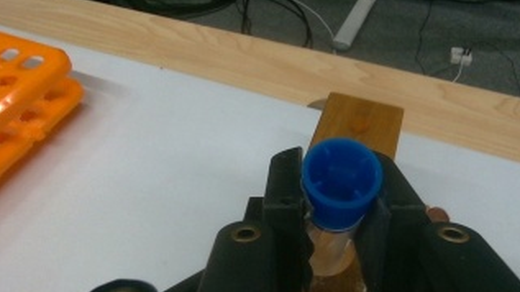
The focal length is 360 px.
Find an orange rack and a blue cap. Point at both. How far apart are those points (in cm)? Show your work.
Orange rack: pixel (12, 92), depth ≈ 22.2 cm
Blue cap: pixel (343, 171), depth ≈ 8.8 cm
Difference in the image plane ≈ 19.4 cm
Depth difference = 22.2 - 8.8 = 13.4 cm
Distance = √(difference in the image plane² + depth difference²) = √(19.4² + 13.4²) = 23.6 cm
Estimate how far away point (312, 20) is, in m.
1.503
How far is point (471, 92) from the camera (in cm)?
32.1
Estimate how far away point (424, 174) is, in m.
0.242
